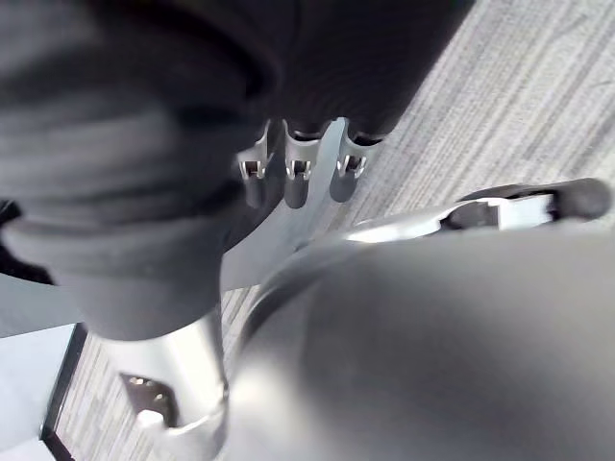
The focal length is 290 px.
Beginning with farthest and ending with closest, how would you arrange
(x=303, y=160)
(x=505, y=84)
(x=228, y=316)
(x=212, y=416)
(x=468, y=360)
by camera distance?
(x=228, y=316) > (x=505, y=84) > (x=303, y=160) > (x=468, y=360) > (x=212, y=416)

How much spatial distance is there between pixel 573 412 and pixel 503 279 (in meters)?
0.053

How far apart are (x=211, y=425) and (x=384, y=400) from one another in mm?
53

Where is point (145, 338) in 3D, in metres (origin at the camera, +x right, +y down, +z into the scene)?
(-0.032, 0.020, 0.060)

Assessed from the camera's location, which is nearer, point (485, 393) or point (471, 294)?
point (485, 393)

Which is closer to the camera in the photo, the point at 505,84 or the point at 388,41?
the point at 388,41

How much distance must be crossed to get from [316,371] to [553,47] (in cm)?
61.3

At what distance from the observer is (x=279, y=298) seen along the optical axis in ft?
0.425

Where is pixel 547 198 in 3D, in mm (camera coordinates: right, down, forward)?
(132, -23, 154)

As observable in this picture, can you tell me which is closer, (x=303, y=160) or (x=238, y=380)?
(x=238, y=380)

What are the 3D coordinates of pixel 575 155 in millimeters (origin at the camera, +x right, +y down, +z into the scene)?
(414, -130, 431)

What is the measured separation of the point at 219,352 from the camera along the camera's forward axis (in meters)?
0.074

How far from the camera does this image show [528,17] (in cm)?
44.7

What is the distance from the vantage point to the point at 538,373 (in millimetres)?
91

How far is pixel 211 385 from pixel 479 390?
0.077 m

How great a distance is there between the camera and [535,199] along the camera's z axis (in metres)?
0.154

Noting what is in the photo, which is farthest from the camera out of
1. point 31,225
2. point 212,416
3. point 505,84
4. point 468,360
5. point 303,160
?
point 505,84

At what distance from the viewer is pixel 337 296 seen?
0.129 metres

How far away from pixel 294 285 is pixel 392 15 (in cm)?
10.2

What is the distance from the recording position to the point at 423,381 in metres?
0.094

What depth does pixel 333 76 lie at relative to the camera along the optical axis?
0.061 meters

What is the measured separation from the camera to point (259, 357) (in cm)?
11.6

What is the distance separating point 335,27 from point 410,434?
0.332 ft
